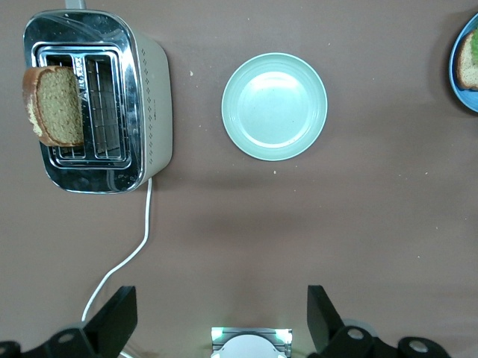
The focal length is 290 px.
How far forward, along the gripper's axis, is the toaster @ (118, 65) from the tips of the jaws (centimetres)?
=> 23.6 cm
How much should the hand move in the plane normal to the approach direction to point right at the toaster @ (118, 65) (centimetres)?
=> 15.4 cm left, 19.8 cm up
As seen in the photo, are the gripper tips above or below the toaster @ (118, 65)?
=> below
